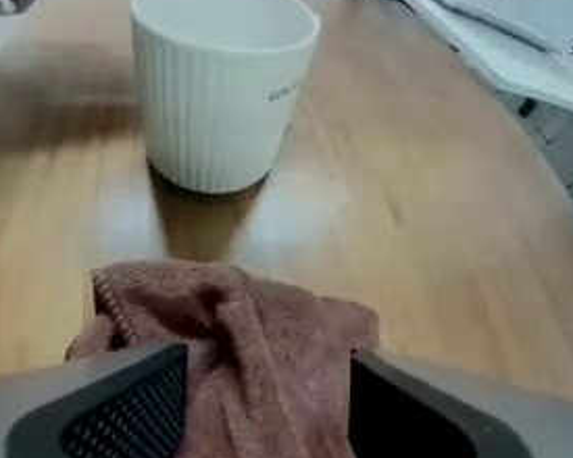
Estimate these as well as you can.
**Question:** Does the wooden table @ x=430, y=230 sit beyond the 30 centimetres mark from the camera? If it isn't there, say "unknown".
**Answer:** no

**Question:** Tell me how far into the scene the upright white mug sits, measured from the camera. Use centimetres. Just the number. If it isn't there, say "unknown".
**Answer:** 12.4

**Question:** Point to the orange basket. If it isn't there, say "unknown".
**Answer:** unknown

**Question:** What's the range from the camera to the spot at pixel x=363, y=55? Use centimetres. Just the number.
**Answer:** 34.0

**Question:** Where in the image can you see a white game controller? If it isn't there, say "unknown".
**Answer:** unknown

